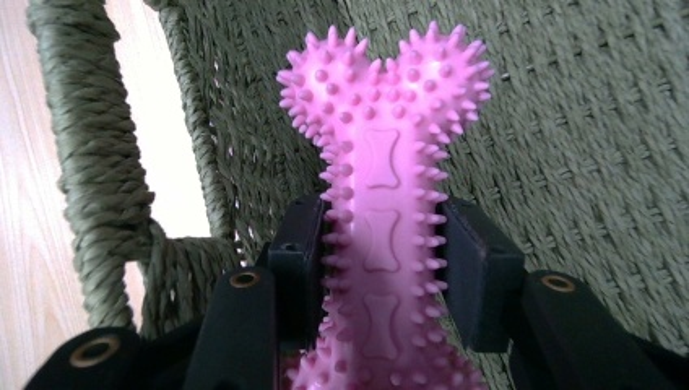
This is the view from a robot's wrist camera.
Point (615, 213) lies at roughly six inches from the camera.
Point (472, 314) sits three inches from the camera.
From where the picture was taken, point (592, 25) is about six inches away.
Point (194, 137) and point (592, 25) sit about seven inches from each other.
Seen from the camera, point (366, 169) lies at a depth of three inches.
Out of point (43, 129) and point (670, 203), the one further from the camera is point (43, 129).
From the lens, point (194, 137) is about five inches away.
